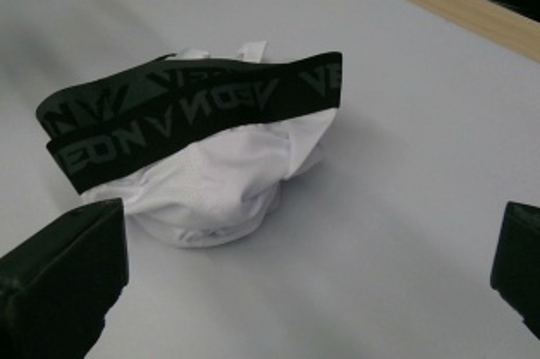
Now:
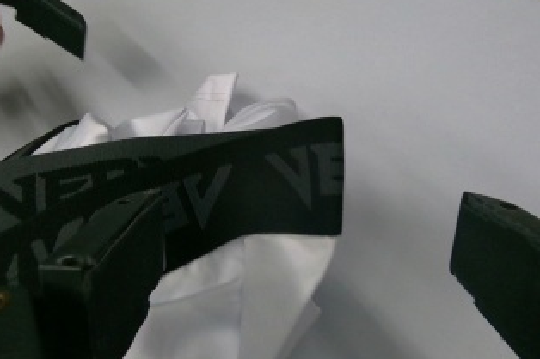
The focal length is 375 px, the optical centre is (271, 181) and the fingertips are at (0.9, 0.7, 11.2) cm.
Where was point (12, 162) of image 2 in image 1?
[160, 61]
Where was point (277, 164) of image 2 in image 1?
[305, 77]
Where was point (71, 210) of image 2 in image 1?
[198, 87]
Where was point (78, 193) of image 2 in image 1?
[200, 80]
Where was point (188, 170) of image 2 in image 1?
[255, 78]
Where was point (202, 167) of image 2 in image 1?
[262, 78]
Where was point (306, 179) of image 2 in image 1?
[323, 82]
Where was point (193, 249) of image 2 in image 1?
[257, 119]
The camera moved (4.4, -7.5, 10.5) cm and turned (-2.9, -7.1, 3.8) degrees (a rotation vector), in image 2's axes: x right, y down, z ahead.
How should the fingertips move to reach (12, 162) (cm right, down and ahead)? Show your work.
Match in image 1: (160, 61)
Lens distortion: small
Corrected for the turn = (160, 61) rotated by (2.9, 7.1, -3.8) degrees = (199, 50)
Shift in x = 199 − 12 = 187 px
Pixels from centre = 199 − 271 = -72 px
Depth = (focal length × move right − pixels from centre × move ahead) / shift = (375 × 4.4 − (-72) × 10.5) / 187 = (1650 − (-756)) / 187 = 2406 / 187 = 12.9 cm
Right of the camera = (x − centre x) × depth / focal length = (12 − 271) × 12.9 / 375 = -8.9 cm
Down from the camera = (y − centre y) × depth / focal length = (162 − 181) × 12.9 / 375 = -0.7 cm
From the fingertips = (right, down, depth) − fingertips = (-8.9, -0.7, 12.9) − (0.9, 0.7, 11.2) = (-9.8, -1.4, 1.7) cm
Is that point where the fingertips would close? no
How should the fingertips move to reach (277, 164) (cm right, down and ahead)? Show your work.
Match in image 1: (305, 77)
Lens distortion: small
Corrected for the turn = (305, 77) rotated by (2.9, 7.1, -3.8) degrees = (346, 50)
Shift in y = 50 − 164 = -114 px
Pixels from centre = 50 − 181 = -131 px
Depth = (focal length × move down − pixels from centre × move ahead) / shift = (375 × (-7.5) − (-131) × 10.5) / (-114) = (-2812.5 − (-1375.5)) / (-114) = -1437 / (-114) = 12.6 cm
Right of the camera = (x − centre x) × depth / focal length = (277 − 271) × 12.6 / 375 = 0.2 cm
Down from the camera = (y − centre y) × depth / focal length = (164 − 181) × 12.6 / 375 = -0.6 cm
From the fingertips = (right, down, depth) − fingertips = (0.2, -0.6, 12.6) − (0.9, 0.7, 11.2) = (-0.7, -1.3, 1.4) cm
Is that point where the fingertips would close? no
